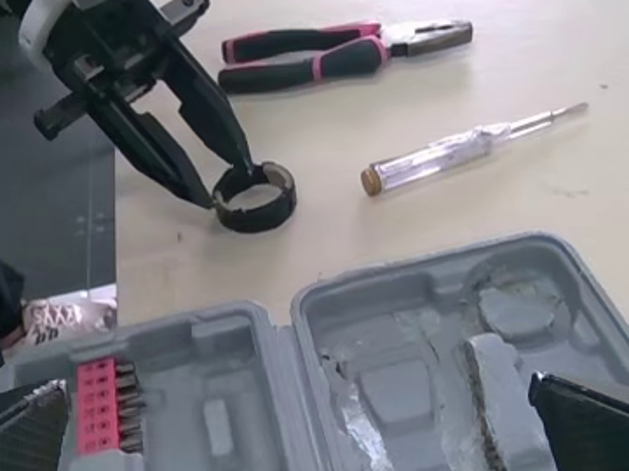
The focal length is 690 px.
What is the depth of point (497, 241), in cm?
27.7
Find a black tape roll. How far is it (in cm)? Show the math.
Pixel: (269, 215)
Edges: (214, 207), (294, 190)
Size in pixels = √((294 - 214)² + (207 - 190)²) = 82 px
Physical size ≈ 4.0 cm
Depth = focal length × physical size / size in pixels = 690 × 4.0 / 82 = 33.7 cm
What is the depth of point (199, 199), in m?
0.33
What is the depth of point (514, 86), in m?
0.38
